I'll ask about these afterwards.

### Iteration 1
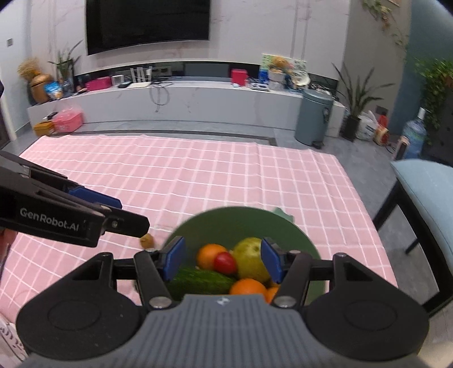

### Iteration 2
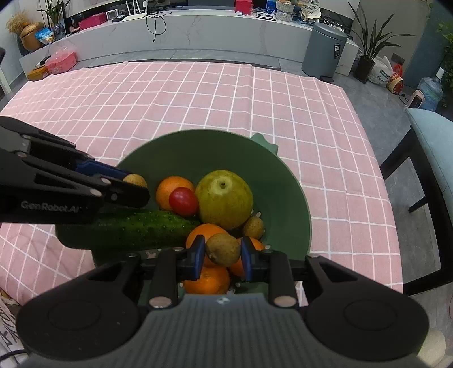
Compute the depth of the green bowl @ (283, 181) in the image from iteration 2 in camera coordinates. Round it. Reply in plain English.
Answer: Estimated at 0.2 m.
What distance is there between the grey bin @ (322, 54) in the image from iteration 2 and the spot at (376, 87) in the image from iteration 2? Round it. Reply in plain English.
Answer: It's about 0.8 m.
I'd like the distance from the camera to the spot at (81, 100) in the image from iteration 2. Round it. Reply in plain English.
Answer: Depth: 0.3 m.
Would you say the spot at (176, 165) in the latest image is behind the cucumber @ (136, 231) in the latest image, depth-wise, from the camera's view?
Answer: yes
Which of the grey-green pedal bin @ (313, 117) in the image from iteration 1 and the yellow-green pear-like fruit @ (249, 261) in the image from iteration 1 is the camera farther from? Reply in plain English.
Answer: I think the grey-green pedal bin.
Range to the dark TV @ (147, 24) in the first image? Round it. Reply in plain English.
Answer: Around 1.3 m.
